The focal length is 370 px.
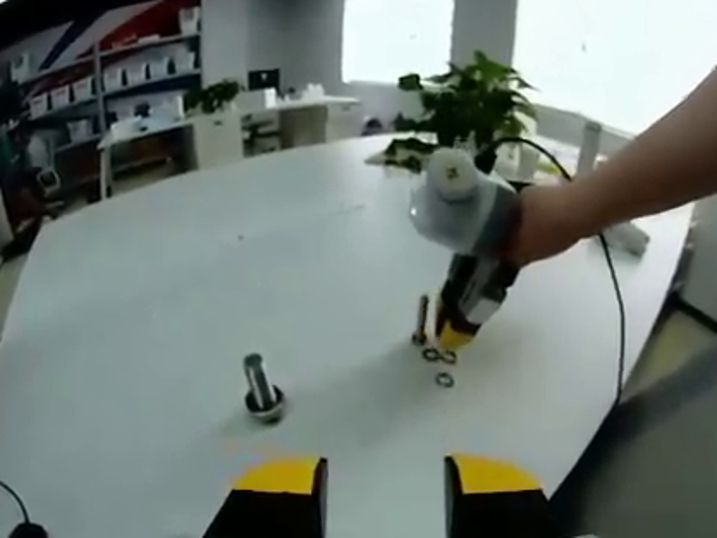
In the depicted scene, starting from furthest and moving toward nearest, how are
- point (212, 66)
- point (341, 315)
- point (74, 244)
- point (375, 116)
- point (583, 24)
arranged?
point (212, 66) → point (375, 116) → point (583, 24) → point (74, 244) → point (341, 315)

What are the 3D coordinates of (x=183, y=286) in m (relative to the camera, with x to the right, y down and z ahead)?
(-0.261, 0.022, 0.498)

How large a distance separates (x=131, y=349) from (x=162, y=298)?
4.25 inches

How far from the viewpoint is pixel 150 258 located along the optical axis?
57.5cm

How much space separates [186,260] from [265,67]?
17.767ft

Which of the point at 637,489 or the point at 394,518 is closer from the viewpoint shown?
the point at 394,518

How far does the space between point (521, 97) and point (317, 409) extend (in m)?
1.074

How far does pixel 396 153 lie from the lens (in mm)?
952

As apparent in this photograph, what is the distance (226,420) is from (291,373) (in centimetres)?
8.4

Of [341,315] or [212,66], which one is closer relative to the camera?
[341,315]

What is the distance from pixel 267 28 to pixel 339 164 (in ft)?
16.810

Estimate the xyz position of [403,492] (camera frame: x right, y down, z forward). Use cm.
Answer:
(3.3, 17.4, 24.5)

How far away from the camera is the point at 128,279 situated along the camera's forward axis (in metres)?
0.518

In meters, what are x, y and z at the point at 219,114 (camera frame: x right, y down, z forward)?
(-1.162, -1.298, 2.691)

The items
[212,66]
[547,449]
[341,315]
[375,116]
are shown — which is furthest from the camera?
[212,66]

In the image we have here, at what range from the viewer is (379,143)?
4.338 ft

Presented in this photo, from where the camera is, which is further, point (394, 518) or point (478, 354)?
point (478, 354)

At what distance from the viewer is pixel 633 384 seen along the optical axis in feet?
3.743

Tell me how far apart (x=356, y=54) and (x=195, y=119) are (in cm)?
234.0

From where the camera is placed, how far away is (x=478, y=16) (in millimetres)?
2406

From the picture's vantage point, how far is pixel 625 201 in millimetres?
219

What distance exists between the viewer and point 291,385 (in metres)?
0.343

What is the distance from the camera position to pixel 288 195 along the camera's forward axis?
820mm
